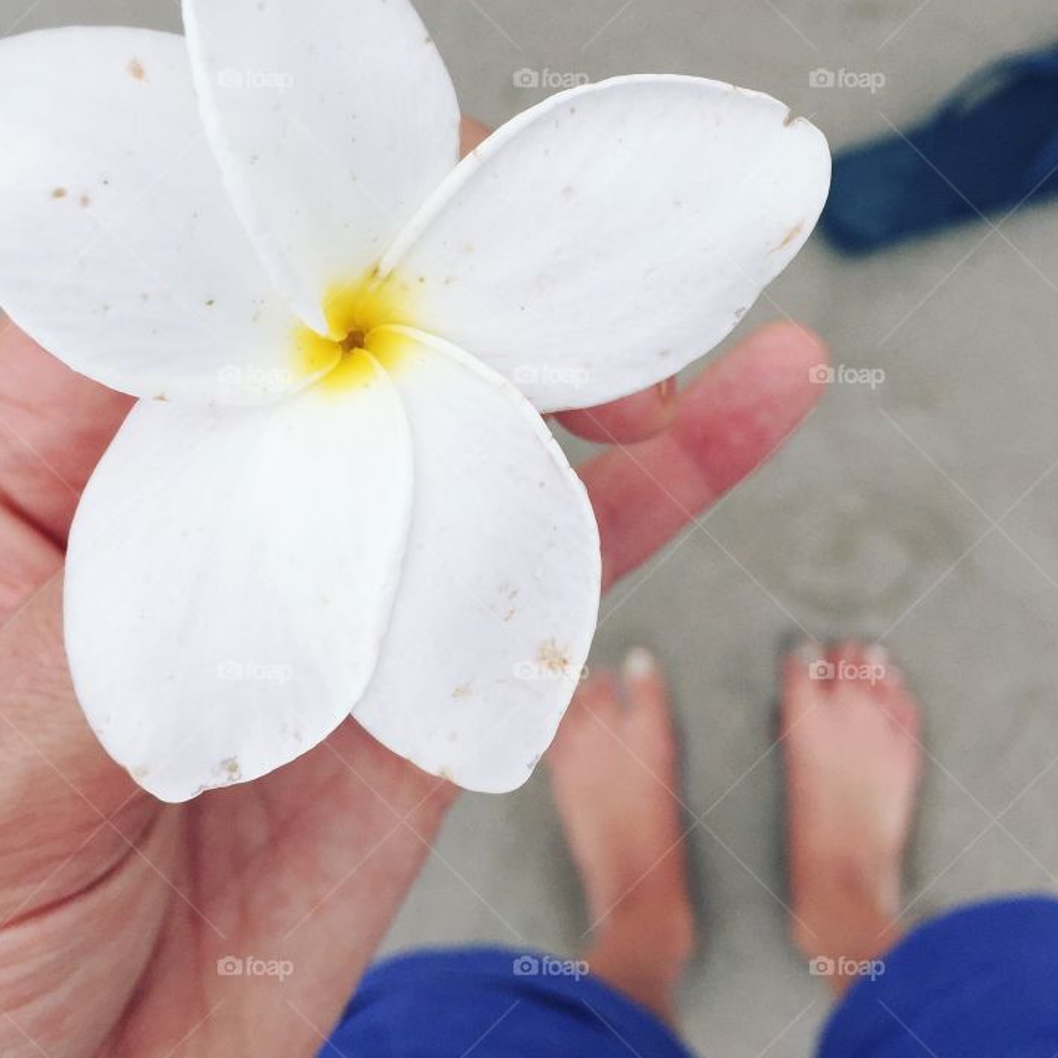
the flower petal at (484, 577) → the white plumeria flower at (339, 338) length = 3.0 centimetres
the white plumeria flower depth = 20.0 centimetres
